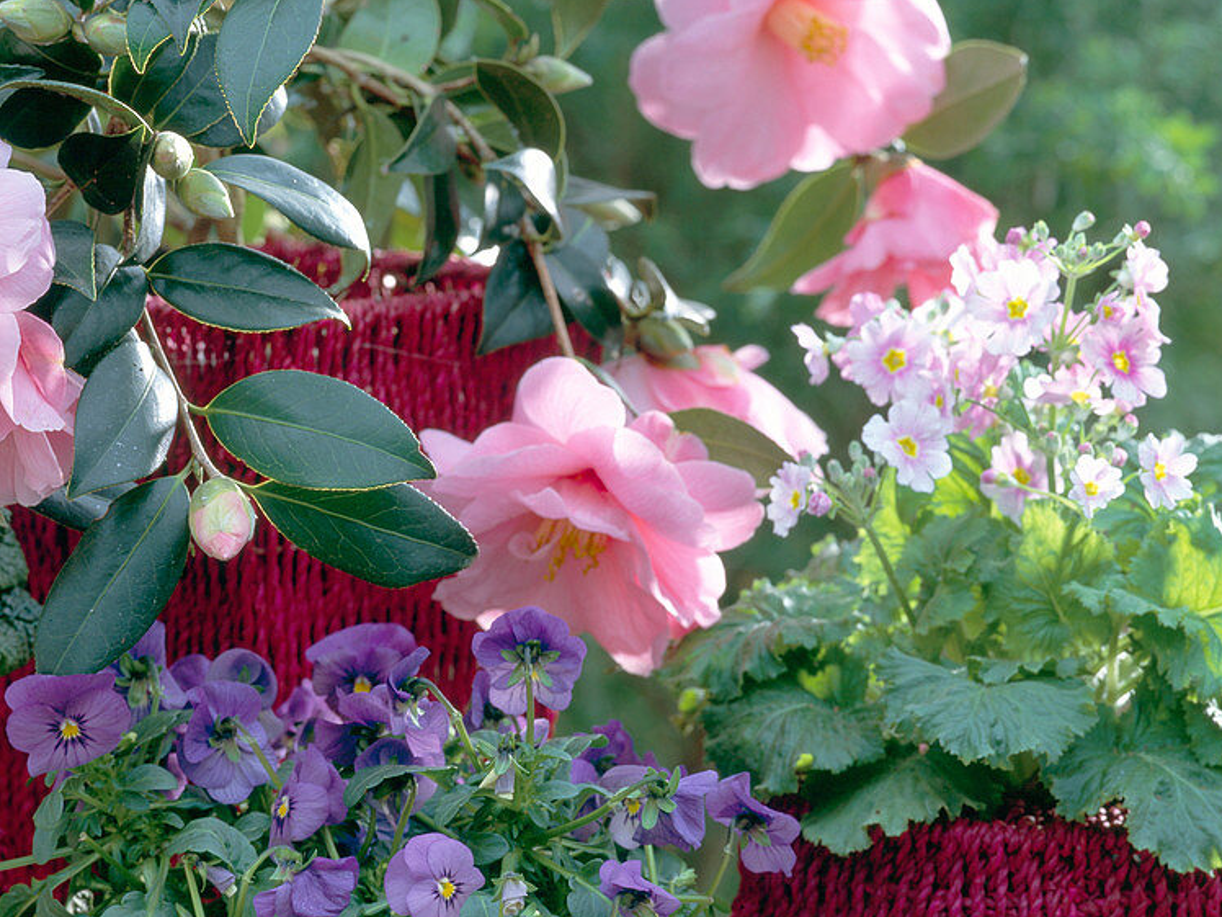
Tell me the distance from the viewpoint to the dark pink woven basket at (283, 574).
79.2 cm, roughly.
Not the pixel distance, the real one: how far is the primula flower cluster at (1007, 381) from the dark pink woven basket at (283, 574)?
Straight line: 22.7 cm.
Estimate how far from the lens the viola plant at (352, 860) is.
68.1 cm from the camera.
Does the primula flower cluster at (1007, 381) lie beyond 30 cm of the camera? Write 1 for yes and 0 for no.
1
